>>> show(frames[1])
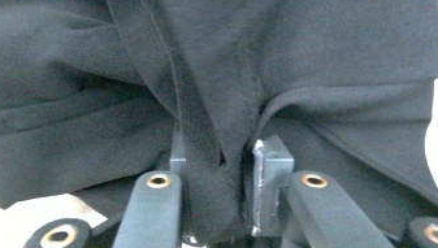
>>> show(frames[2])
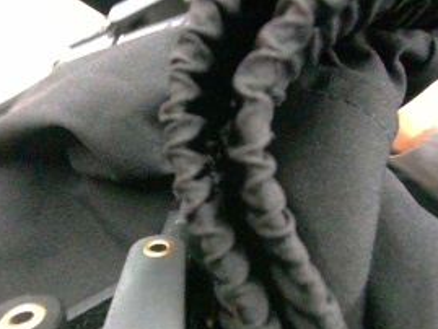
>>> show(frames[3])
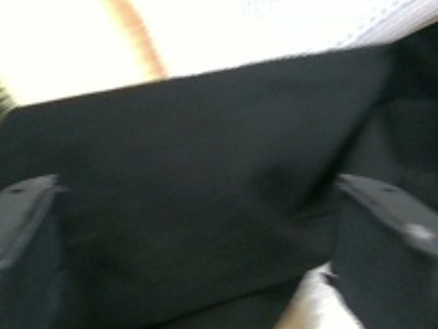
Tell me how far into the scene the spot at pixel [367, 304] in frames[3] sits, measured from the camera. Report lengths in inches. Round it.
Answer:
4
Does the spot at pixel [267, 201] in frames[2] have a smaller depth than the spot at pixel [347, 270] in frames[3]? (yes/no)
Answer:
yes
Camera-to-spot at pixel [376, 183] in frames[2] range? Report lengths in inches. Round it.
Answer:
3
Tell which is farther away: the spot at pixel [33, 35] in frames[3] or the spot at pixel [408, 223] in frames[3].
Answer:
spot at pixel [33, 35] in frames[3]
